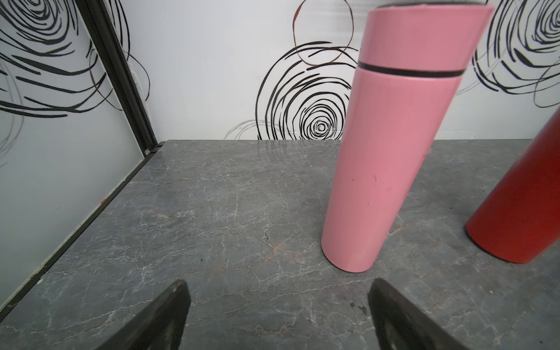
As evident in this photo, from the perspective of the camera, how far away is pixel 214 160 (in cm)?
40.0

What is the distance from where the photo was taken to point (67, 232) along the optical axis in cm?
30.3

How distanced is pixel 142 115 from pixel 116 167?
0.424ft

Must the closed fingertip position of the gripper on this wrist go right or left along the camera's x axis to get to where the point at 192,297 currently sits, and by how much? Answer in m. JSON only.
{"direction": "left", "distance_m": 0.089}

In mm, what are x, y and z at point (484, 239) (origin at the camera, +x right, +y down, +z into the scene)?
(254, 73, 240)

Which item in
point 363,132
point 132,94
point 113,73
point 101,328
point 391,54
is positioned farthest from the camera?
point 132,94

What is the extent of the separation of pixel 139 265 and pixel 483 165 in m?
0.611

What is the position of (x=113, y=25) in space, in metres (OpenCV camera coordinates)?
(-0.317, -0.272, 0.375)

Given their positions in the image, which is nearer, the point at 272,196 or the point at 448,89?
the point at 448,89

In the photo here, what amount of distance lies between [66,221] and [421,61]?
18.37 inches

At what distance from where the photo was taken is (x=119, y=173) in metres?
0.414

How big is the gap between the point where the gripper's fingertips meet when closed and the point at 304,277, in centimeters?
13.7

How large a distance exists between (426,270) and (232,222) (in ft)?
0.804

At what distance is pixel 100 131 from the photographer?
37.6cm

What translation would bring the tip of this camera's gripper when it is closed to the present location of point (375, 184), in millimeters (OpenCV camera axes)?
(70, -45, 46)

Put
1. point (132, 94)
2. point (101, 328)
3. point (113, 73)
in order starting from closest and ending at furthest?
point (101, 328)
point (113, 73)
point (132, 94)

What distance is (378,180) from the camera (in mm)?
139

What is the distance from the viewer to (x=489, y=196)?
24.3 centimetres

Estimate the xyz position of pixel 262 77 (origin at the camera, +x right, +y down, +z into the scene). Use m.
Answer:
(-0.036, -0.208, 0.436)

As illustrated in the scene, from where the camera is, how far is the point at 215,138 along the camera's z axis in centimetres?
51.0

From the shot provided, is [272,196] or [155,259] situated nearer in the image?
[155,259]

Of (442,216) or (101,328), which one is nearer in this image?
(101,328)

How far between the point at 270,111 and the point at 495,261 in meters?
0.444

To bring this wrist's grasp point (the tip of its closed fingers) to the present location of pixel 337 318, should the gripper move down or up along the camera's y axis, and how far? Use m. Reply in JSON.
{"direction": "down", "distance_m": 0.077}

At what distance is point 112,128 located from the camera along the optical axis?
40.3 centimetres

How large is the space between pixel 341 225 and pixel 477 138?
605 millimetres

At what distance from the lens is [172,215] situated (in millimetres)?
287
